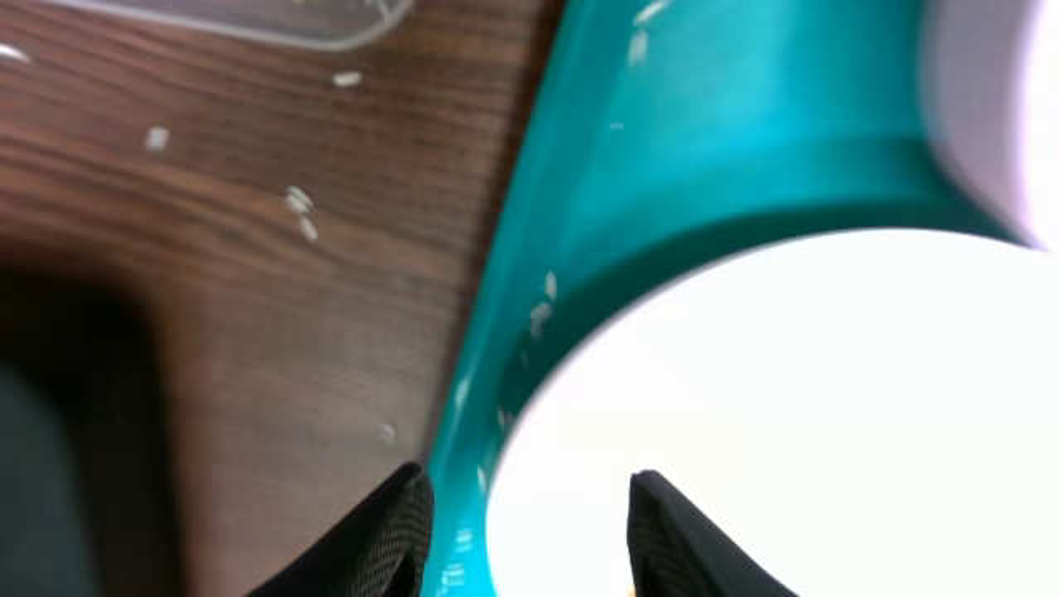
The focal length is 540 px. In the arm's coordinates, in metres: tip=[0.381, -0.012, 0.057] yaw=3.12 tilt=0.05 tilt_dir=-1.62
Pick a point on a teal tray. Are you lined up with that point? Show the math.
Teal tray: pixel (723, 146)
Where the gripper would land: (529, 331)
Error right in the picture ≈ 0.047 m
Error up in the picture ≈ 0.052 m
Picture right, in the arm's axes = (cos(yaw), sin(yaw)) = (cos(3.12), sin(3.12)) = (-1.000, 0.022)
Picture up, in the arm's axes = (-sin(yaw), cos(yaw)) = (-0.022, -1.000)
Move = error right · picture right + error up · picture up = 0.047 · (-1.000, 0.022) + 0.052 · (-0.022, -1.000) = (-0.048, -0.051) m
Goal = tip + move = (0.381, -0.012) + (-0.048, -0.051) = (0.333, -0.063) m
Distance to move = √((-0.048)² + (-0.051)²) = 0.070 m
Lined up (within 0.02 m)? 0.070 ≥ 0.02, so no
